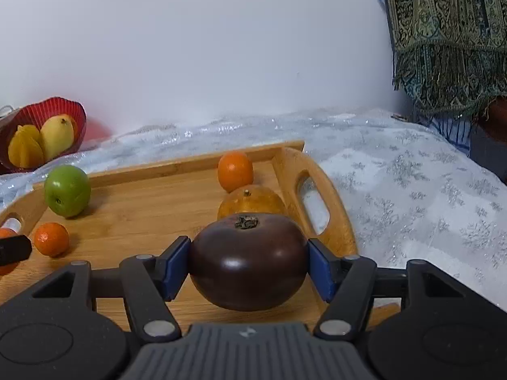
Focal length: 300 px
How far should the jaws open to grab the dark purple tomato-like fruit @ (248, 267)? Answer in cm. Digits only.
Answer:
5.2
I'd like the distance from the camera to the snowflake tablecloth @ (434, 195). Answer in cm. Digits only.
Answer:
27.6
